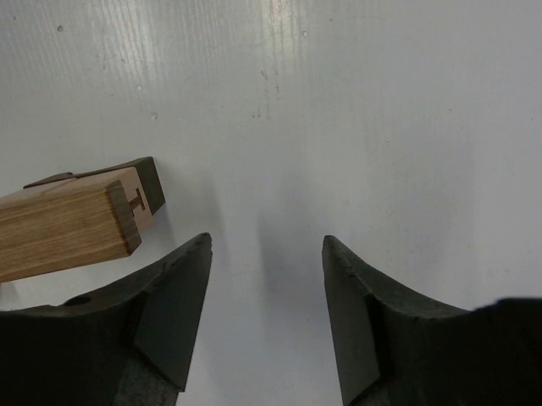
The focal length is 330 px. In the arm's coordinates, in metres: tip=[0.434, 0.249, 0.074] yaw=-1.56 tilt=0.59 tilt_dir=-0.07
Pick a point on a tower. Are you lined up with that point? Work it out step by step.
Tower: pixel (68, 228)
Where the gripper would land: (265, 203)
Offset right in the picture: about -0.078 m
Offset up in the picture: about 0.013 m, ignoring height (the point only appears below the landing spot because of the viewpoint)
Picture right, in the arm's axes = (cos(yaw), sin(yaw)) = (cos(-1.56), sin(-1.56)) = (0.011, -1.000)
Picture up, in the arm's axes = (-sin(yaw), cos(yaw)) = (1.000, 0.011)
Move = offset right * picture right + offset up * picture up = -0.078 * (0.011, -1.000) + 0.013 * (1.000, 0.011) = (0.012, 0.078) m
Goal = tip + move = (0.434, 0.249) + (0.012, 0.078) = (0.446, 0.327) m
Distance to move = sqrt(0.012^2 + 0.078^2) = 0.079 m
Lined up (within 0.02 m)? 0.079 >= 0.02, so no
